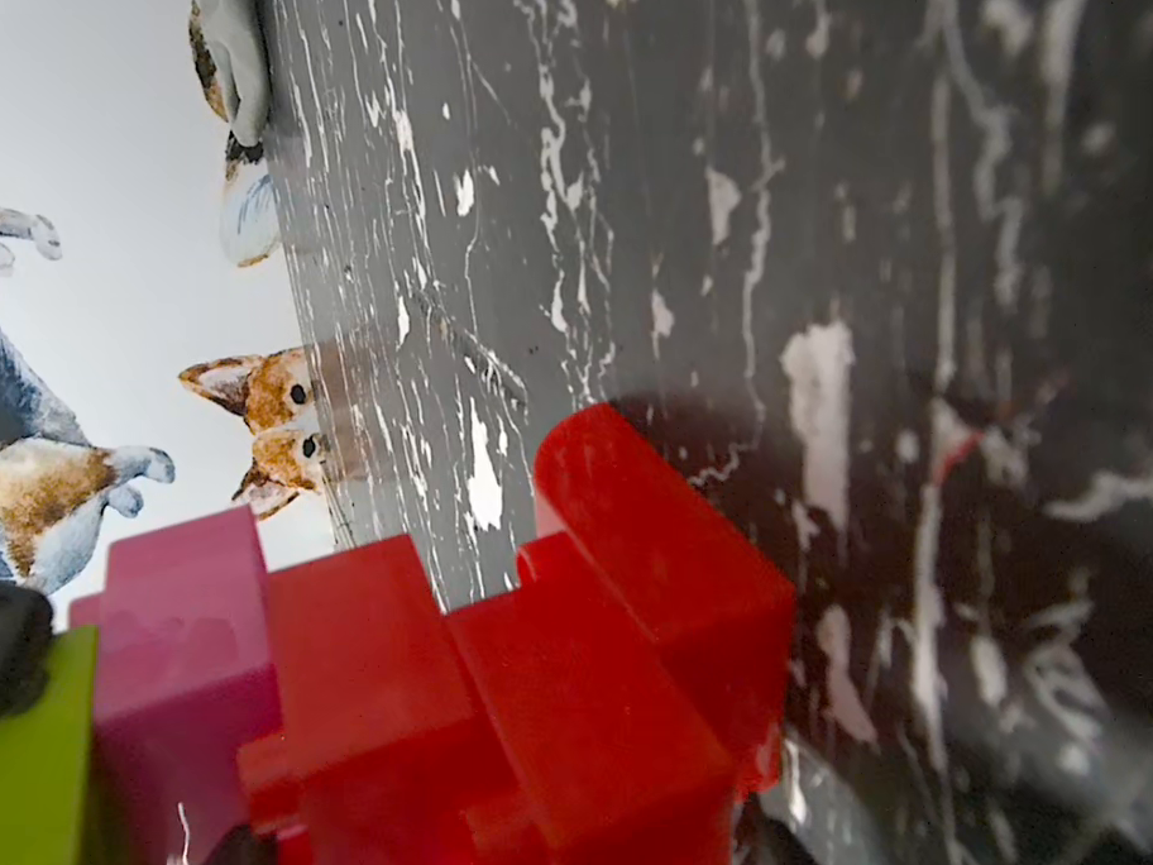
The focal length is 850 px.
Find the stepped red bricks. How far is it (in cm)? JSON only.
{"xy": [560, 742], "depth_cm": 8.5}
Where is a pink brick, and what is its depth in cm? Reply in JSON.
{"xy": [183, 664], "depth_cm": 9.7}
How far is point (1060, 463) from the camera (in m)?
0.062
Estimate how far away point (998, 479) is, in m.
0.068
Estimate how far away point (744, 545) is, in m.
0.104
